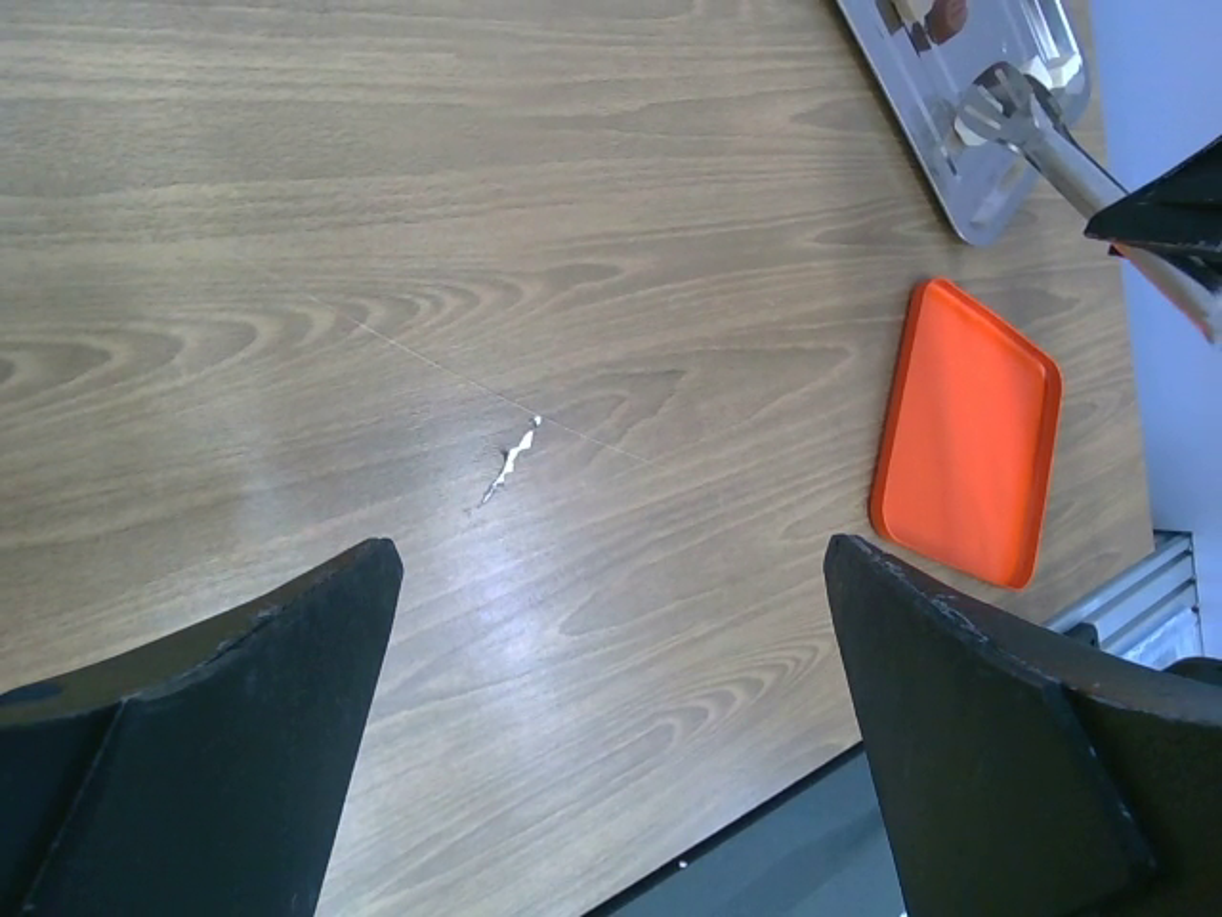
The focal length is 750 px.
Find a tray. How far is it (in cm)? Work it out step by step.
Position in the image: (969, 438)
Endpoints: (946, 565), (996, 316)
Size in pixels = sqrt((996 - 946)^2 + (565 - 316)^2) = 254 px
Physical size ≈ 19.2 cm
Distance = focal length * physical size / size in pixels = 750 * 19.2 / 254 = 56.7 cm
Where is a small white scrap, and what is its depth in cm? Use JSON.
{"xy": [537, 421], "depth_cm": 35.8}
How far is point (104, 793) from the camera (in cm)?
6.6
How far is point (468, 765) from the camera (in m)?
0.336
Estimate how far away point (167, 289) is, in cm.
27.6
